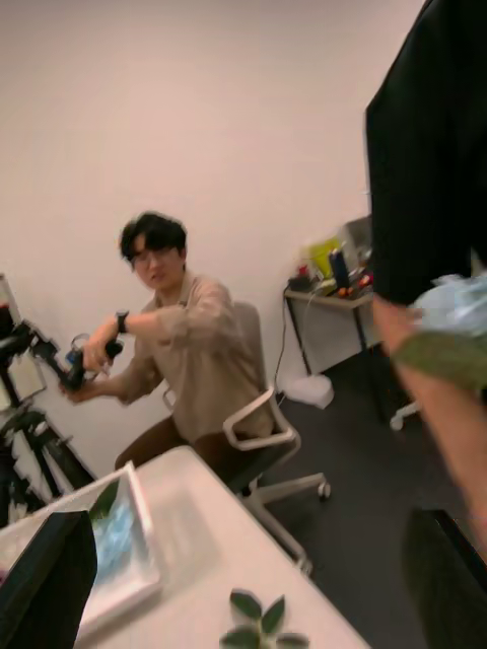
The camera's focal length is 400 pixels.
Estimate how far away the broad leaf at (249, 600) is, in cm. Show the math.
True size: about 2.9 cm
Endpoints: (241, 610), (254, 595)
Size in the image = sqrt((254 - 241)^2 + (610 - 595)^2) = 20 px
Distance from the camera = focal length * true size / size in the image = 400 * 2.9 / 20 = 58.0 cm
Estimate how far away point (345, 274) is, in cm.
214.0
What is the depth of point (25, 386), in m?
2.132
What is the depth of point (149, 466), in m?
1.093
